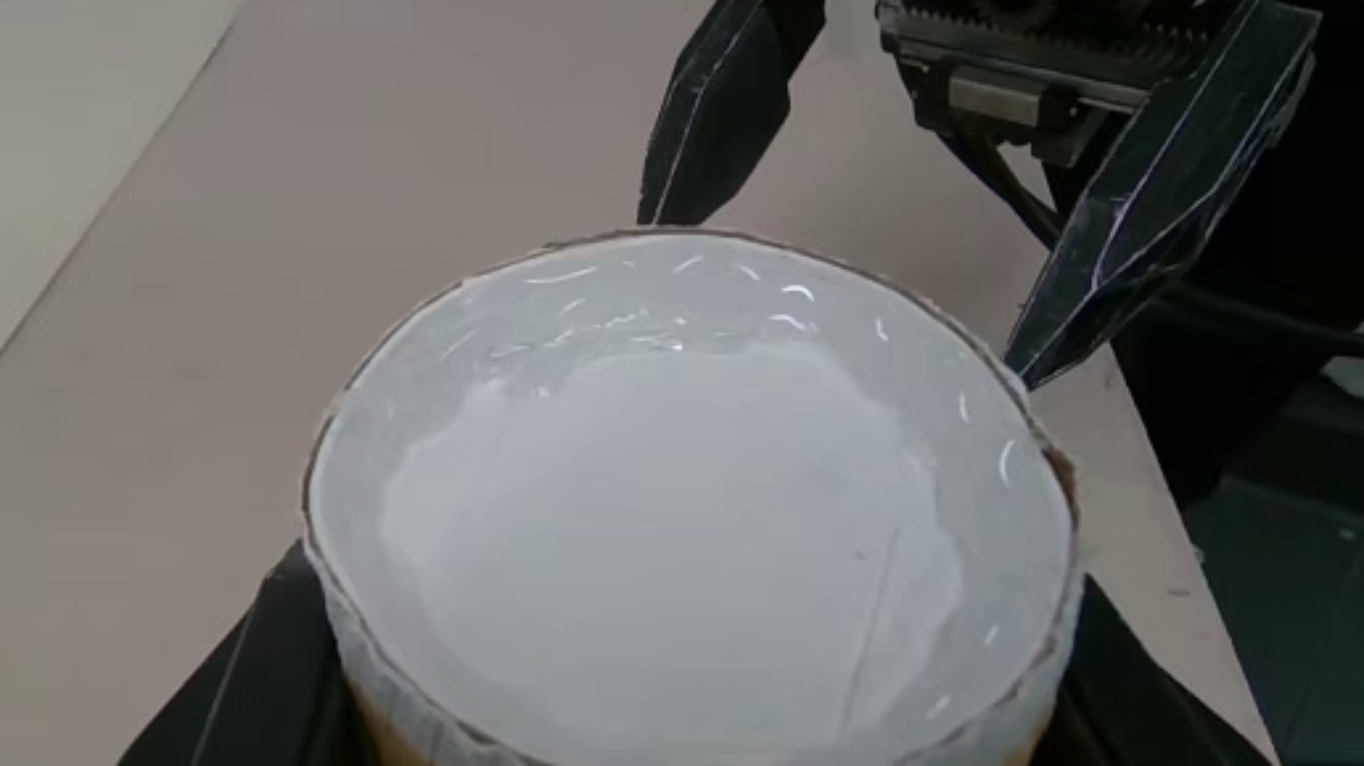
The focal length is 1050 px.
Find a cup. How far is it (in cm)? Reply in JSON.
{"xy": [693, 534], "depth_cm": 7.1}
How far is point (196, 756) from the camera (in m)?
0.064
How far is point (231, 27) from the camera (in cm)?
56.7
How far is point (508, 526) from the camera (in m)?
0.072
